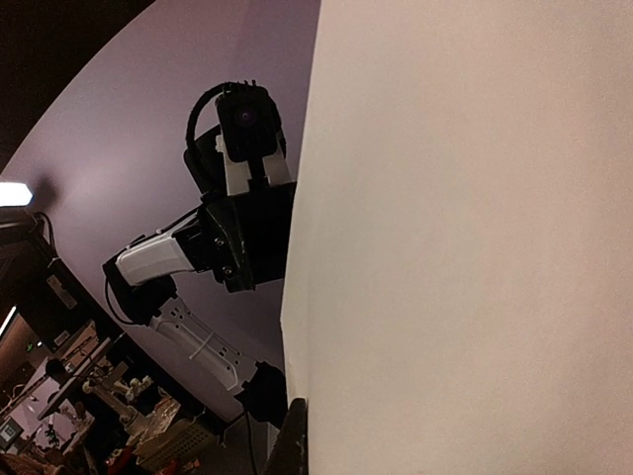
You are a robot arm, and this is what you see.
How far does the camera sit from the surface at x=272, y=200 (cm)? It's about 24.0 centimeters away.
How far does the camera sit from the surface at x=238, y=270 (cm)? It's about 24.8 centimeters away.
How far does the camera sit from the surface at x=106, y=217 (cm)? It's about 69.7 centimeters away.
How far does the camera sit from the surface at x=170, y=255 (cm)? It's about 40.0 centimeters away.
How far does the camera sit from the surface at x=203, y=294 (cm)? It's about 75.2 centimeters away.
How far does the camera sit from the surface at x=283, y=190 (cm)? It's about 24.0 centimeters away.
